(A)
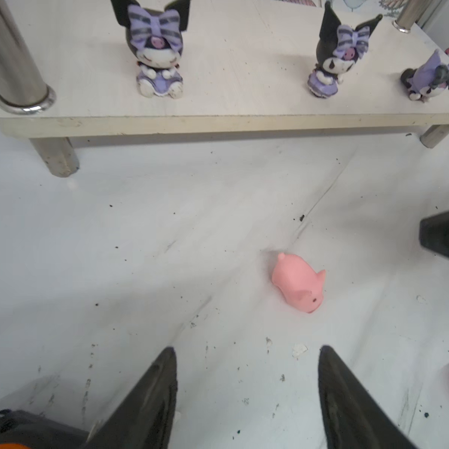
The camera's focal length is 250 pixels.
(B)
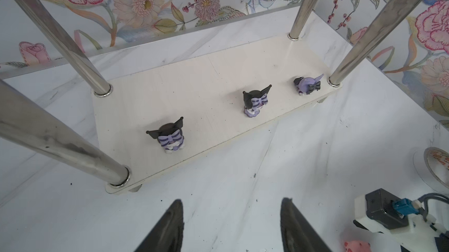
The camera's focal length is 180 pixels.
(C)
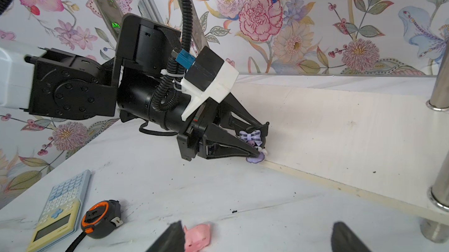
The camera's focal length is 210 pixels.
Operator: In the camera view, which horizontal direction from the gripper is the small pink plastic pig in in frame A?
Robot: right
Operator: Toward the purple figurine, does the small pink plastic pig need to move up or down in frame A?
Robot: up
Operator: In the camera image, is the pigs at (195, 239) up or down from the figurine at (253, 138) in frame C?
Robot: down
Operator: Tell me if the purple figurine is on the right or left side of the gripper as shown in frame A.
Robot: right
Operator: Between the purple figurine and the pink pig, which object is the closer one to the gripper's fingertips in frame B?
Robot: purple figurine
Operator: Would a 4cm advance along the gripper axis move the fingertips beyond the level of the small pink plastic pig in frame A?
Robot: No
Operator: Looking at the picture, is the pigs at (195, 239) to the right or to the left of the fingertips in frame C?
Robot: left
